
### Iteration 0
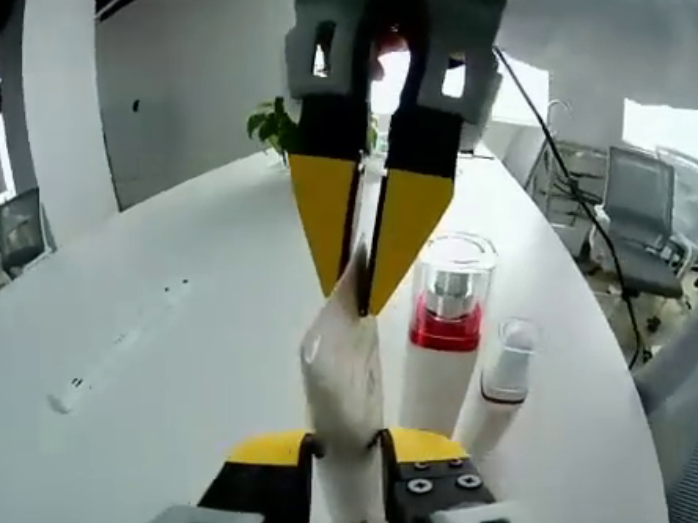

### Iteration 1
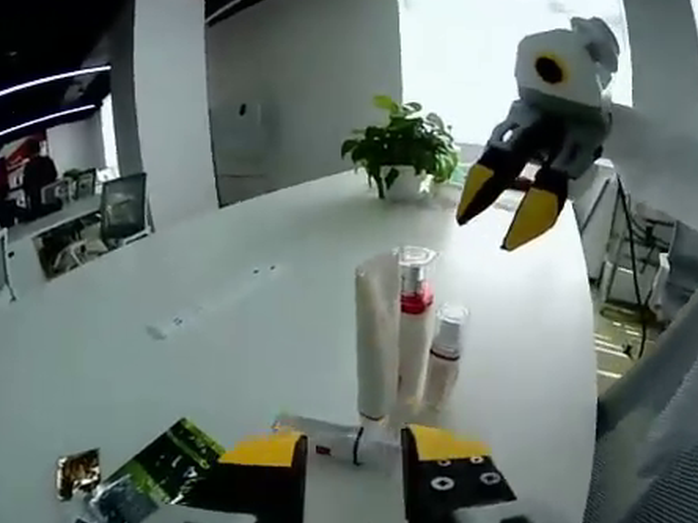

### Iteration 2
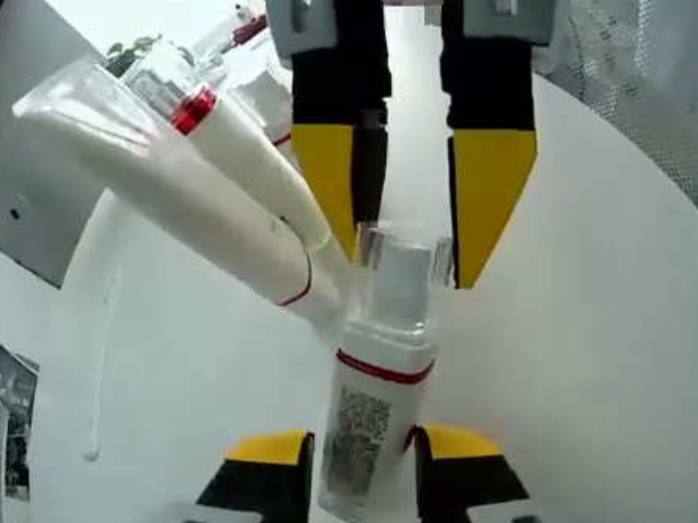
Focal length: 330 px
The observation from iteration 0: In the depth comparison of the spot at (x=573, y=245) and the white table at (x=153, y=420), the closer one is the white table at (x=153, y=420).
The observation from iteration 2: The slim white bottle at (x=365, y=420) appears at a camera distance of 95 mm.
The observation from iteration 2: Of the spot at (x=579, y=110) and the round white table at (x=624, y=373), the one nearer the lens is the round white table at (x=624, y=373).
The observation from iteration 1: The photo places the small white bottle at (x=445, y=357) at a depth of 279 mm.
